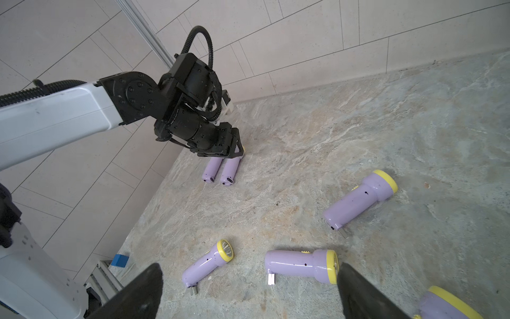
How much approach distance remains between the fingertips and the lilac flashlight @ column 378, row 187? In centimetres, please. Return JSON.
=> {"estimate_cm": 19.4}
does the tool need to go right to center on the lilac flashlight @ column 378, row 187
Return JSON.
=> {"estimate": true}
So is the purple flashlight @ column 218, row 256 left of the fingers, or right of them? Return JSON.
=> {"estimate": "left"}
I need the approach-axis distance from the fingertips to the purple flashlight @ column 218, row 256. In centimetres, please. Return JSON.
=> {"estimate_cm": 20.1}
